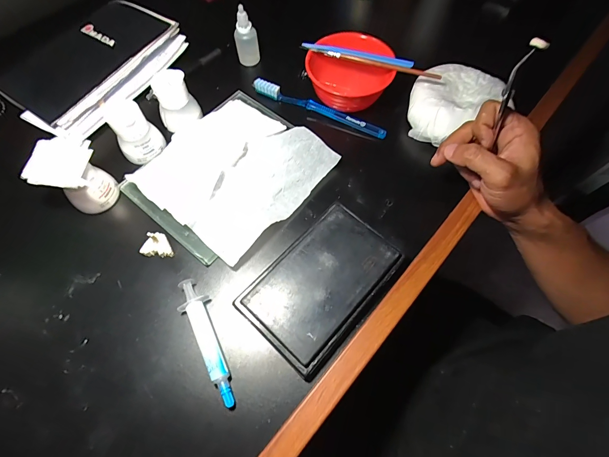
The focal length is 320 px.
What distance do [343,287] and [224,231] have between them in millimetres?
138

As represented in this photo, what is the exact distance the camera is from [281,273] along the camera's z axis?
315mm

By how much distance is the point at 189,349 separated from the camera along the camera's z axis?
0.31 metres

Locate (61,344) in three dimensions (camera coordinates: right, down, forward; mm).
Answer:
(-232, 110, 307)

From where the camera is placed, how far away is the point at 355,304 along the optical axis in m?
0.30

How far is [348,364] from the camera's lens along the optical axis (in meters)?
0.30

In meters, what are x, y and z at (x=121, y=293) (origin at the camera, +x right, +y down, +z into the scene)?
(-0.186, 0.066, 0.328)

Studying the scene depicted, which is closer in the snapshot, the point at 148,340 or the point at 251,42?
the point at 148,340

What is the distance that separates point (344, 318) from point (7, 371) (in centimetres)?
31.3

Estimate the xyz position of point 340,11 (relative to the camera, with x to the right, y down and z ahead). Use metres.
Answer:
(0.070, -0.418, 0.622)

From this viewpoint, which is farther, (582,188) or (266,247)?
(582,188)

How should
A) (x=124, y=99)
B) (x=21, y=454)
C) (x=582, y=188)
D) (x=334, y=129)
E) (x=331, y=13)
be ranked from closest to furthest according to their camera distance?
1. (x=21, y=454)
2. (x=124, y=99)
3. (x=334, y=129)
4. (x=331, y=13)
5. (x=582, y=188)

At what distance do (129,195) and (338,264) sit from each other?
0.828 ft

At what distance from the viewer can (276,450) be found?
10.57 inches

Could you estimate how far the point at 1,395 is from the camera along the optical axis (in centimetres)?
28.8

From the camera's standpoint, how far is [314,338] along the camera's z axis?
291mm

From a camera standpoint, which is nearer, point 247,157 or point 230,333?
point 230,333

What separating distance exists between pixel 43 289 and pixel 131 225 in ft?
0.34

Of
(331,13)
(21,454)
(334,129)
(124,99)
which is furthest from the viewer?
(331,13)

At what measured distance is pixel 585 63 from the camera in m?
0.45

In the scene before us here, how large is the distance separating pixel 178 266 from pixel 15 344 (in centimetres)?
16.1

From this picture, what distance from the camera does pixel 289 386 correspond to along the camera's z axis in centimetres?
29.3

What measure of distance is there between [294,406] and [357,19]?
26.23 inches
